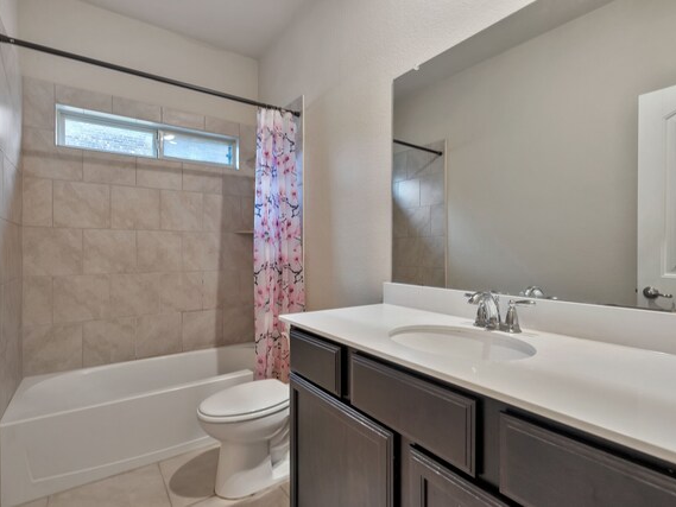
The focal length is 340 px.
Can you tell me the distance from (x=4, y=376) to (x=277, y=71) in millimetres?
2516

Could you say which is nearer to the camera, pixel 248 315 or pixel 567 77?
pixel 567 77

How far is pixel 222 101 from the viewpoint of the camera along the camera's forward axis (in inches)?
108

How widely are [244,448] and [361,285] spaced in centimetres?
98

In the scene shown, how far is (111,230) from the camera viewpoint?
2323mm

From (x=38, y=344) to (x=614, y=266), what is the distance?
2.92m

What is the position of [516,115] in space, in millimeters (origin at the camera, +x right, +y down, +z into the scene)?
(629, -486, 1190)

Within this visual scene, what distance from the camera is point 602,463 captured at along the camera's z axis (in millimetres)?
500

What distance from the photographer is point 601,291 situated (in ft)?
3.18

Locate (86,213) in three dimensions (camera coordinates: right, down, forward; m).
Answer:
(-1.67, -0.27, 2.24)

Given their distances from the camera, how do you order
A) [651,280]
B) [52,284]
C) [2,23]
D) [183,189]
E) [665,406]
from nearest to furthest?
[665,406] → [651,280] → [2,23] → [52,284] → [183,189]

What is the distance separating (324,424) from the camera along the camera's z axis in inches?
43.8

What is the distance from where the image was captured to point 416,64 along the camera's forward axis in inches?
58.6

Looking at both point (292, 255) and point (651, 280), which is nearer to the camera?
point (651, 280)

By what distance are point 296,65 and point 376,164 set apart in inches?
47.1

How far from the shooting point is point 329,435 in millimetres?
1091

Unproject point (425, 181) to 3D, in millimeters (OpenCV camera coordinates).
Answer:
(392, -323, 1502)

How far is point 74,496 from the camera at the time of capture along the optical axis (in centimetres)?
163

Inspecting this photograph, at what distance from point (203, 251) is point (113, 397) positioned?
1141 mm

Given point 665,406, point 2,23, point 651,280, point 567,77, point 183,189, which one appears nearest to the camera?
point 665,406

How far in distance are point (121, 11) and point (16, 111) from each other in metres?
1.00

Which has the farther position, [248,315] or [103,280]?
[248,315]

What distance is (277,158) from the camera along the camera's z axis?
2.26 m
